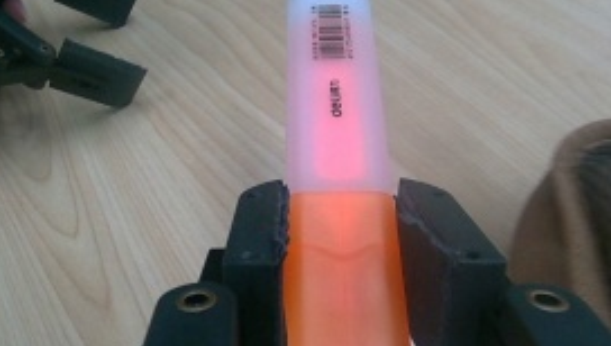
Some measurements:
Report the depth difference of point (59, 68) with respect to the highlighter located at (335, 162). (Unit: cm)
About 12.5 centimeters
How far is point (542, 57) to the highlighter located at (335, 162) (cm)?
About 19.6 centimeters
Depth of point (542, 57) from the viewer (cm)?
About 24.6 centimeters
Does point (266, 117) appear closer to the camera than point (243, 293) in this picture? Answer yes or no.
No
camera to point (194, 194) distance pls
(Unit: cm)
About 21.0 centimeters
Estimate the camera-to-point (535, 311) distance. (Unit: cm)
About 6.6 centimeters
